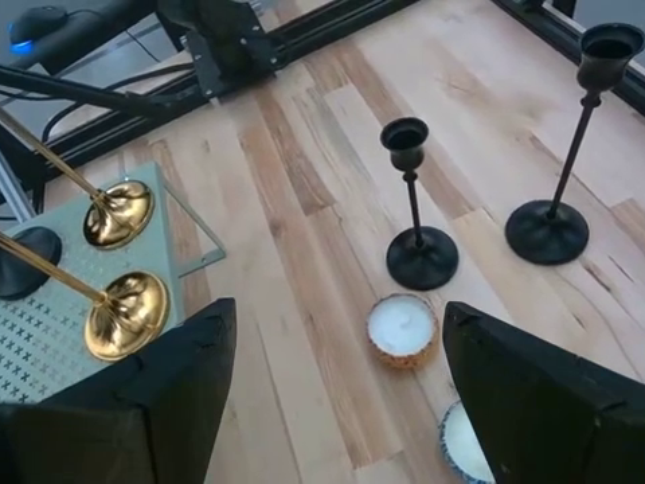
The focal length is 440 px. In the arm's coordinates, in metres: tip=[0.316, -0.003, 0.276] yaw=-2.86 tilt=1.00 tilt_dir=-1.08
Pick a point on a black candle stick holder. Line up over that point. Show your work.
Black candle stick holder: at (546, 226)
Going straight down, the gripper lands at: (423, 470)
Offset right in the image ≈ 0.138 m
Offset up in the image ≈ 0.190 m
Image right, in the arm's axes = (cos(yaw), sin(yaw)) = (cos(-2.86), sin(-2.86)) = (-0.961, -0.278)
Image up, in the arm's axes = (-sin(yaw), cos(yaw)) = (0.278, -0.961)
Move = offset right × image right + offset up × image up = 0.138 × (-0.961, -0.278) + 0.190 × (0.278, -0.961) = (-0.080, -0.221) m
Goal = tip + move = (0.316, -0.003) + (-0.080, -0.221) = (0.236, -0.224) m
Distance to move = √((-0.080)² + (-0.221)²) = 0.235 m
Lined up before the move (within 0.02 m)? 0.235 ≥ 0.02, so no
